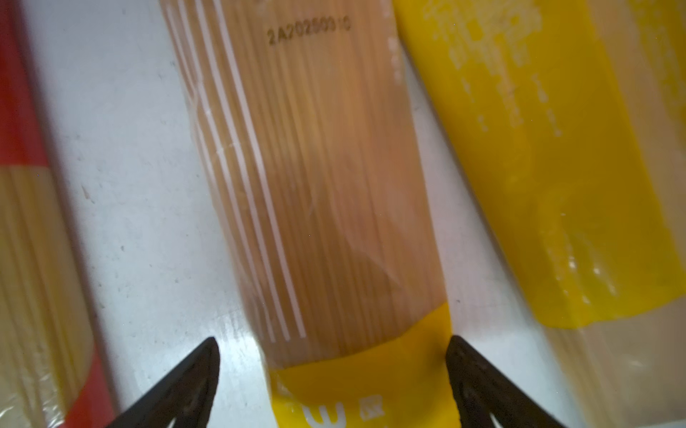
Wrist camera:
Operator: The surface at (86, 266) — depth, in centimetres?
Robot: 11.1
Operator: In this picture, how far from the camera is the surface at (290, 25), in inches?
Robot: 2.8
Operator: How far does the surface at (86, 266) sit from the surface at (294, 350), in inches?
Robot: 4.2
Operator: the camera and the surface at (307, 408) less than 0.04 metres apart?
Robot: no
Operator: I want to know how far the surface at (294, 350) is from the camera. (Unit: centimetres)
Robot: 8.1
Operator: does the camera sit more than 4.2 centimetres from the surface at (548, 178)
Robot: yes
